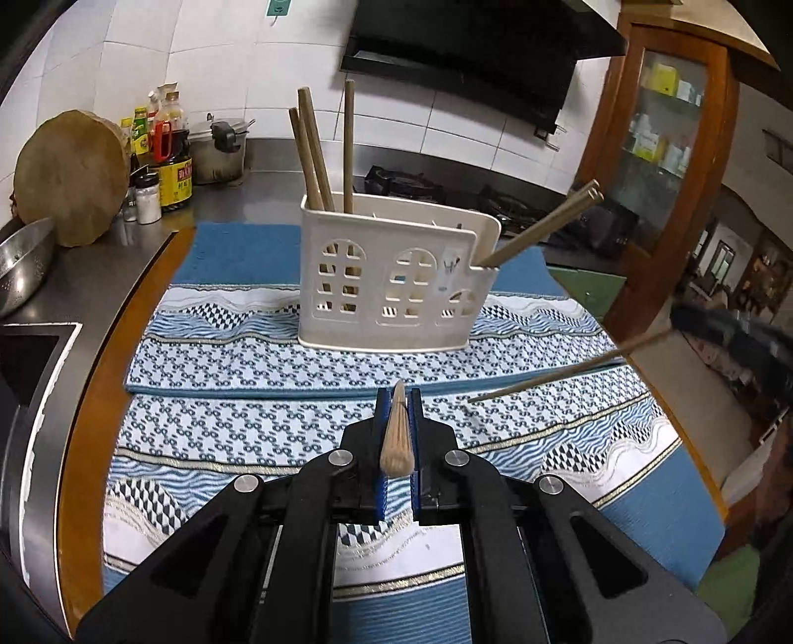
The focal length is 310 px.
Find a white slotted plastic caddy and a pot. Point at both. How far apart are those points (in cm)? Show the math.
White slotted plastic caddy: pixel (389, 278), depth ≈ 26.3 cm
Pot: pixel (216, 141), depth ≈ 58.9 cm
Gap in the image plane ≈ 63.5 cm
Depth gap = 58.9 - 26.3 = 32.6 cm
Straight-line distance = sqrt(gap in the image plane^2 + depth gap^2) = sqrt(63.5^2 + 32.6^2) = 71.4 cm
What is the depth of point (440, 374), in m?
0.309
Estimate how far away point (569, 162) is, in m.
1.197
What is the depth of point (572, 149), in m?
1.151
